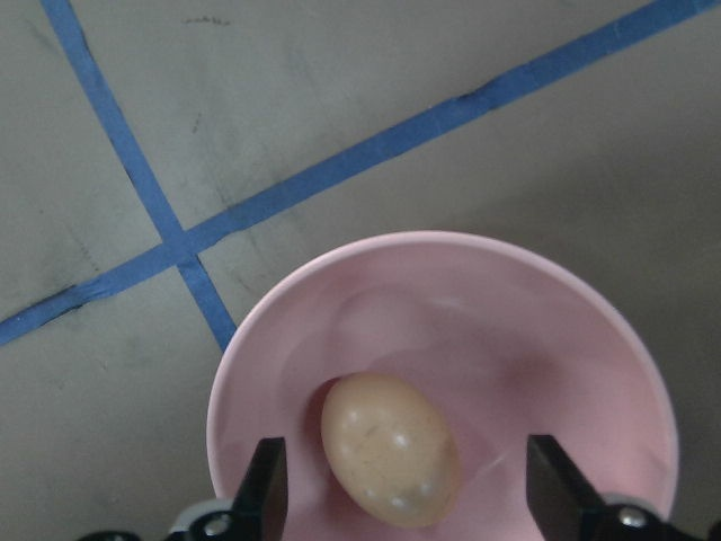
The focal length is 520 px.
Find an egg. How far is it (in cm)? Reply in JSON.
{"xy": [389, 444], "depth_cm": 17.1}
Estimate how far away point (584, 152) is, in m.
0.17
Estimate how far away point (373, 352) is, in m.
0.19
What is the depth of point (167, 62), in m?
0.19
